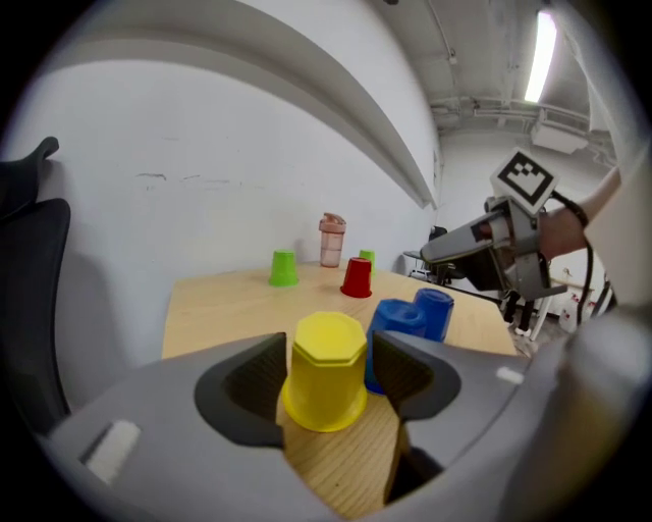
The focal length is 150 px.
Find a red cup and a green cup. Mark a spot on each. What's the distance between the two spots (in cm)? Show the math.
Red cup: pixel (357, 285), depth ~ 31.2 cm
Green cup: pixel (283, 267), depth ~ 32.9 cm
Difference in the image plane ~ 16.2 cm
Depth difference = 32.9 - 31.2 = 1.7 cm
Distance = sqrt(difference in the image plane**2 + depth difference**2) = sqrt(16.2**2 + 1.7**2) = 16.3 cm
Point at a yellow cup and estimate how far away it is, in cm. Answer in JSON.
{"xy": [333, 372], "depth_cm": 7.0}
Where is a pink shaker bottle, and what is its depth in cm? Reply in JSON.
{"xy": [331, 225], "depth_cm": 48.6}
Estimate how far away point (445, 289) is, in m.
0.391
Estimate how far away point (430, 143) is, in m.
1.476
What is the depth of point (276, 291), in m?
0.311
